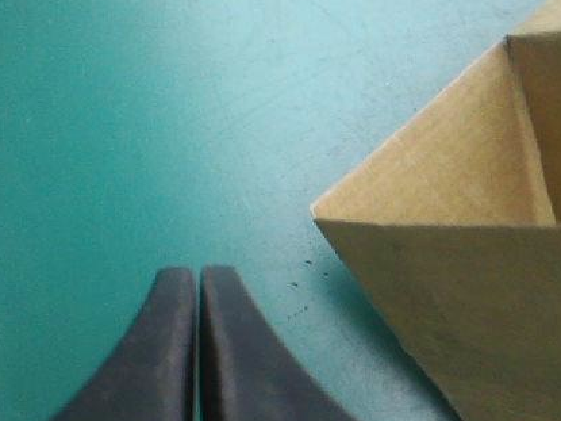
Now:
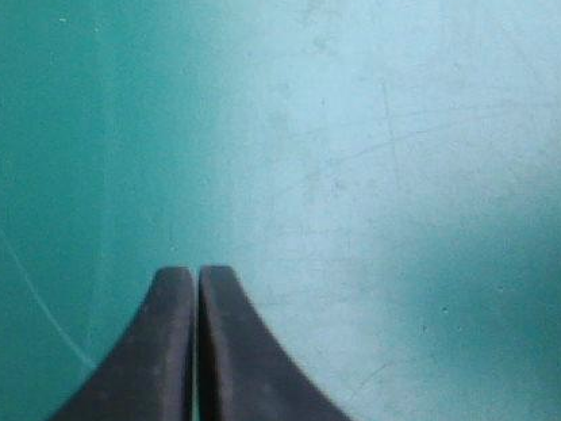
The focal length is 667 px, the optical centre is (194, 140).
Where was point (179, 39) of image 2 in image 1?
[22, 91]
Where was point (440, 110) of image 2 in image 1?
[266, 85]
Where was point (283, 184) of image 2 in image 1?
[140, 194]
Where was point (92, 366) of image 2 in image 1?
[6, 409]
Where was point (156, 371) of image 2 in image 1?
on the gripper
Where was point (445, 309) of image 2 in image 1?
[308, 262]
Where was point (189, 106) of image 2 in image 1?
[44, 148]
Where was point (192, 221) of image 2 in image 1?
[69, 251]
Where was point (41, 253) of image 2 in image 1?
out of view
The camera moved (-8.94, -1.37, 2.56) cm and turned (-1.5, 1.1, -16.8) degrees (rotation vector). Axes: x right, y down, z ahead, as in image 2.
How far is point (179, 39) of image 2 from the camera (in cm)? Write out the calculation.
Same point in image 1: (22, 91)
Lens distortion: small
With the camera's turn undone = (22, 91) rotated by (1.5, -1.1, 16.8) degrees = (32, 23)
Disparity in x = 32 - 179 = -147 px
Pixels from centre = 32 - 194 = -162 px
Depth = (focal length * move right - pixels from centre * move ahead) / disparity = (667 * (-8.94) - (-162) * 2.56) / (-147) = (-5962.98 - (-414.72)) / (-147) = -5548.26 / (-147) = 37.7 cm
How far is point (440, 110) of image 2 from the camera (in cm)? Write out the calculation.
Same point in image 1: (266, 85)
Lens distortion: small
With the camera's turn undone = (266, 85) rotated by (1.5, -1.1, 16.8) degrees = (269, 89)
Disparity in x = 269 - 440 = -171 px
Pixels from centre = 269 - 194 = 75 px
Depth = (focal length * move right - pixels from centre * move ahead) / disparity = (667 * (-8.94) - 75 * 2.56) / (-171) = (-5962.98 - 192) / (-171) = -6154.98 / (-171) = 36.0 cm
